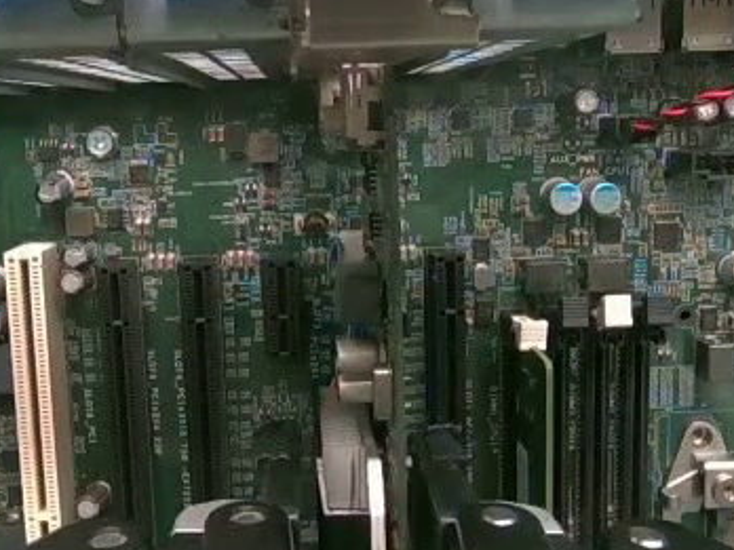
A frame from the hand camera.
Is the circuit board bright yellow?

No, the board is green.

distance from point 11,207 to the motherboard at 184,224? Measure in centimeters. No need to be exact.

4cm.

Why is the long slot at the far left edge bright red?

It isn't red, the long slot at the far left is cream or off-white.

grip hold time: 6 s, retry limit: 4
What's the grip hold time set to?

The grip hold time is 6 s.

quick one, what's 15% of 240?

It's 36

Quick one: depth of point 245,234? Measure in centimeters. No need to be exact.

21cm.

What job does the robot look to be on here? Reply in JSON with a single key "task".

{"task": "working on the inside of a computer, likely fitting or removing a part on the circuit board"}

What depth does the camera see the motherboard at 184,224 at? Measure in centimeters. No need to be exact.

21cm.

